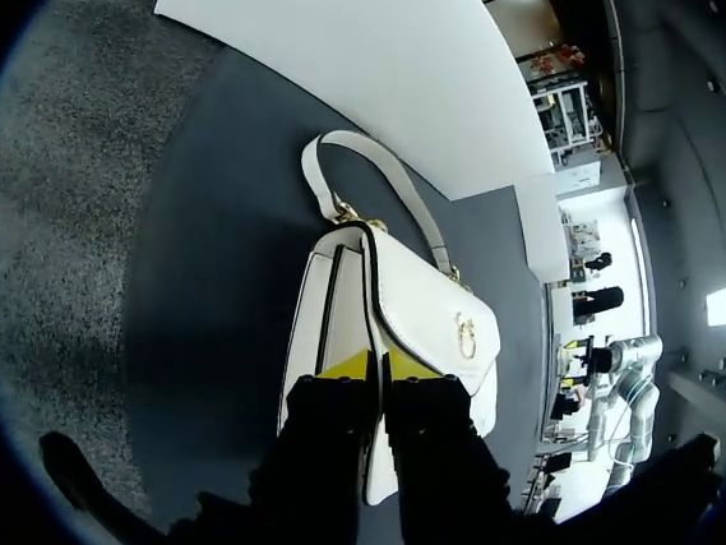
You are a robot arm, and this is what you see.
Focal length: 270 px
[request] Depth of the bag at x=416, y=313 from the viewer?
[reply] 5.1 in
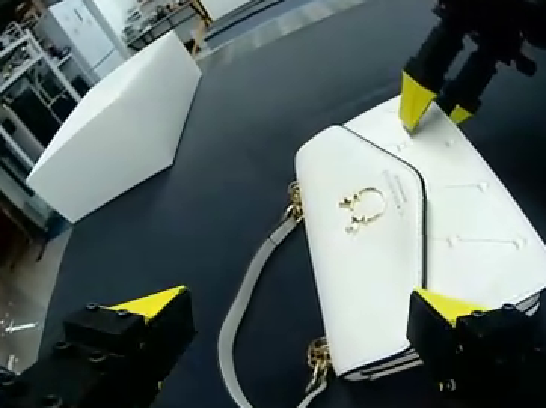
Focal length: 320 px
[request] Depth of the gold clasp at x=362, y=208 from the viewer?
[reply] 8.3 in
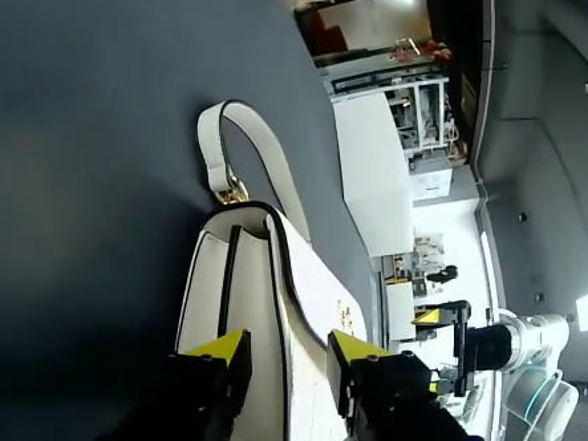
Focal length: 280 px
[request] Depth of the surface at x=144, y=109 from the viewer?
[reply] 4.9 in
